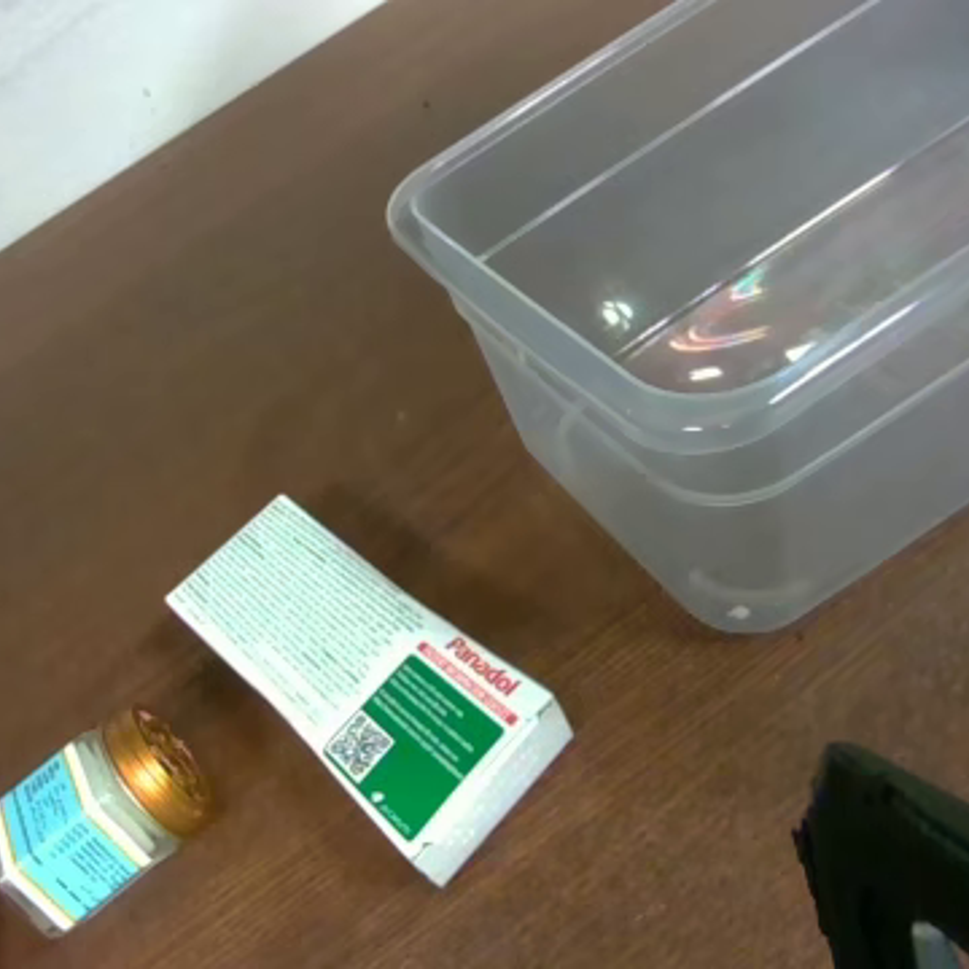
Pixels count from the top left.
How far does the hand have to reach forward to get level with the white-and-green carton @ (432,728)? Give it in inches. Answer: 3.7 in
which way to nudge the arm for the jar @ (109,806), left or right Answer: left
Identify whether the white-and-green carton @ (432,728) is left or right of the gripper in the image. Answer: right
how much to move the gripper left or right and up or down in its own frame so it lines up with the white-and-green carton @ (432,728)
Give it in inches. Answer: right by 0.4 in and down by 2.9 in
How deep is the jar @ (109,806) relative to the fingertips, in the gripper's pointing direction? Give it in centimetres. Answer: 9.3 cm
